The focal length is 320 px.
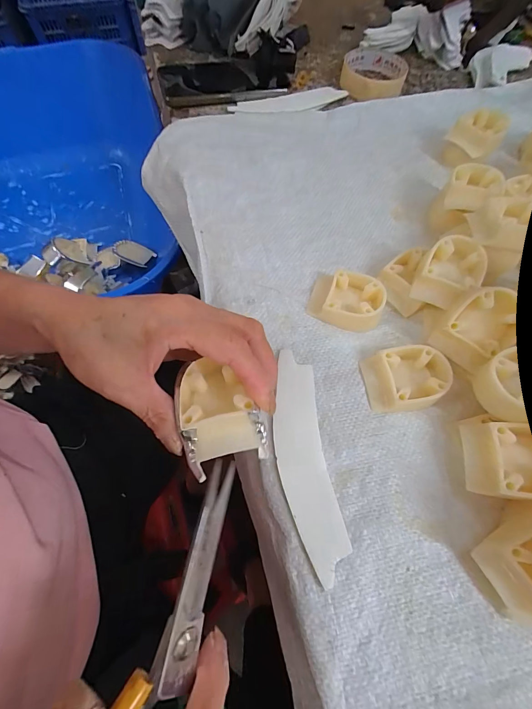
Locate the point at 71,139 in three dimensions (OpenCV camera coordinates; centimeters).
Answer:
(-42.3, -46.7, 70.1)

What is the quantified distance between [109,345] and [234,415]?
0.08m

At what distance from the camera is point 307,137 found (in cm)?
38.5

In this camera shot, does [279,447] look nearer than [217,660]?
No

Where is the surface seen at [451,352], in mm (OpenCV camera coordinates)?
(147, -1, 256)

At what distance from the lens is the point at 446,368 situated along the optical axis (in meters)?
0.25

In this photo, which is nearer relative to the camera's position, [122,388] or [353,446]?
[122,388]

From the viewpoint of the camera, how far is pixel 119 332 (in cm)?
16.8

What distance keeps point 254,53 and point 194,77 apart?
0.10 metres

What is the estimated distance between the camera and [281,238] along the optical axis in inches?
12.45

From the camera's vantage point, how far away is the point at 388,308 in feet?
0.95

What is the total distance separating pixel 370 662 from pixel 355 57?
66.5cm

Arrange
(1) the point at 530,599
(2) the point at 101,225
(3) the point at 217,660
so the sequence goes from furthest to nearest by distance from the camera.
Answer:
(2) the point at 101,225
(1) the point at 530,599
(3) the point at 217,660

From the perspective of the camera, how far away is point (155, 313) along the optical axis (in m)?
0.17

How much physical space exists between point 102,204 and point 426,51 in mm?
633

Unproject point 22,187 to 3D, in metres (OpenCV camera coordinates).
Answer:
(-0.514, -0.353, 0.680)

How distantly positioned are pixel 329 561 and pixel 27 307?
0.781ft

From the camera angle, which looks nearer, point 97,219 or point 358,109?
point 358,109

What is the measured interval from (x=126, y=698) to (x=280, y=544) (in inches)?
4.41

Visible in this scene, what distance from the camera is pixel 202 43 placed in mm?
452

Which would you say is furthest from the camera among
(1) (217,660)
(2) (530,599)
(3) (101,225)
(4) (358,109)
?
(3) (101,225)

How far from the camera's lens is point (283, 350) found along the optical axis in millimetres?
264

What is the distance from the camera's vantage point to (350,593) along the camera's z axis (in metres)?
0.20
